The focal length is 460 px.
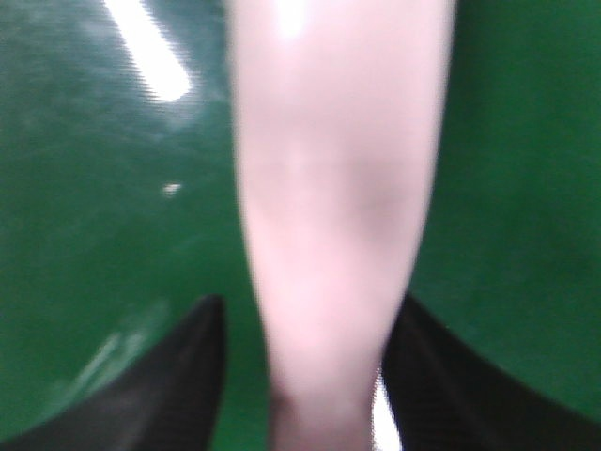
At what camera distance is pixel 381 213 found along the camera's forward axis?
97 millimetres

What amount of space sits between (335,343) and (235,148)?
0.072m

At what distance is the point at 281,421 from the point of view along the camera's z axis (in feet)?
0.365

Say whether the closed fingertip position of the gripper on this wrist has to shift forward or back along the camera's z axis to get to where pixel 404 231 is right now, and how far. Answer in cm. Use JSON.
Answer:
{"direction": "back", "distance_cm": 1.9}

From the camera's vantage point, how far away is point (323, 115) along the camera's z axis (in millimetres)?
87

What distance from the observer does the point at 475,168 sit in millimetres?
151

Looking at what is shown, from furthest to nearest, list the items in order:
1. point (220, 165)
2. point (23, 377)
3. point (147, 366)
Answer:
point (23, 377)
point (220, 165)
point (147, 366)

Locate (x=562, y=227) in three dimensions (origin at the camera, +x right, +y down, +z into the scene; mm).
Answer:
(87, 6, 157)

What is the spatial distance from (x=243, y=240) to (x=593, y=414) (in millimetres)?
150

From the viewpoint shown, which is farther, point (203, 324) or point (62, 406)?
point (62, 406)

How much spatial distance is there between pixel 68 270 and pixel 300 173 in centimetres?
11.0

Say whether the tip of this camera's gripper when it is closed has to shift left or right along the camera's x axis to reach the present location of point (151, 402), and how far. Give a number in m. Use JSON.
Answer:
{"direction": "left", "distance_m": 0.024}

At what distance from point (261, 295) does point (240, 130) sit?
0.039m

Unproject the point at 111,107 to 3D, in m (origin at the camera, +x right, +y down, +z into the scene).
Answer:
(-0.059, -0.032, 0.145)

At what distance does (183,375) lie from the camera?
9.0cm

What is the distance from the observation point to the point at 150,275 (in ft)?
0.531

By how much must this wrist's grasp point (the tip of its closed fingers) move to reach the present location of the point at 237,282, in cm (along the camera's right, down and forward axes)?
(-2.3, -0.5, 4.2)

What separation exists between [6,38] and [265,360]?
0.136 m

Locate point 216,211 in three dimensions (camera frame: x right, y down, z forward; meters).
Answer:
(-0.029, 0.001, 0.155)

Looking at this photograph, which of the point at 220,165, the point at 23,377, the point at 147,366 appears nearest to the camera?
the point at 147,366

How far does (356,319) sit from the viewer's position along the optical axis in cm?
10.5

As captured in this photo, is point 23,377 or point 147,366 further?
point 23,377

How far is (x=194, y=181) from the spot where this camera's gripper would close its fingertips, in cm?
6.2

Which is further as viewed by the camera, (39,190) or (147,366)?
(39,190)

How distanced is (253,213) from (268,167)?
1.3 cm

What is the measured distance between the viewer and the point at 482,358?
0.090m

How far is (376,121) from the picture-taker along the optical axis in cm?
9.0
